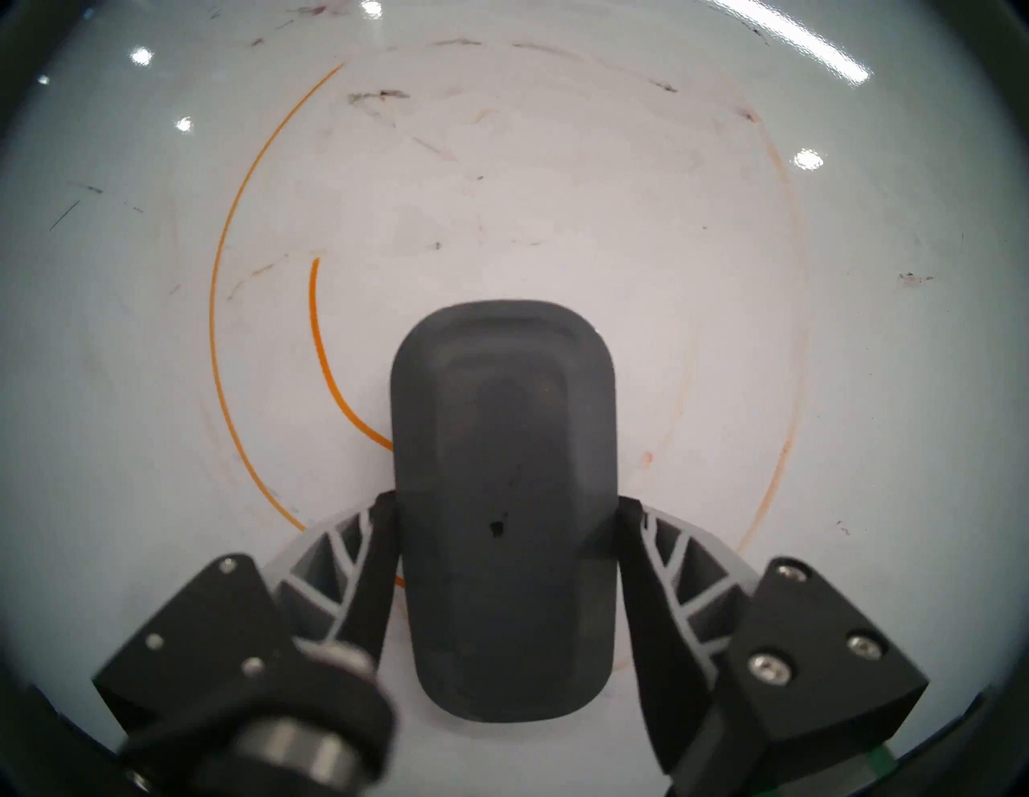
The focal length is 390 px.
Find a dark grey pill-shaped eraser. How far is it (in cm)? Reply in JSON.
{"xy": [501, 388], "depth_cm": 9.5}
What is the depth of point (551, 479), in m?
0.097
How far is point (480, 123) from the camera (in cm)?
11.5
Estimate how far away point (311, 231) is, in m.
0.119
